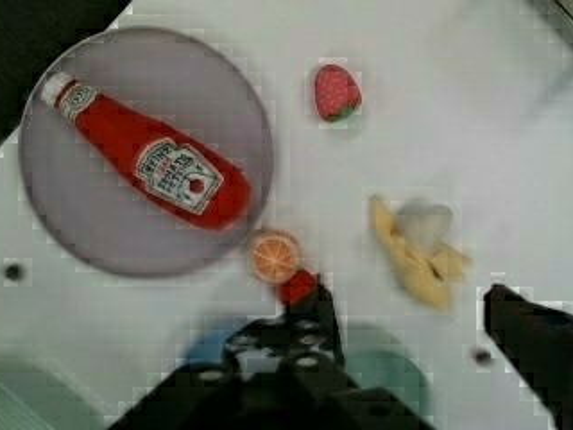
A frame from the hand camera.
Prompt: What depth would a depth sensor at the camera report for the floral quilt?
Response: I don't see any floral quilt in this image.

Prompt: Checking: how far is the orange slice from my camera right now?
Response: ~0.544 metres

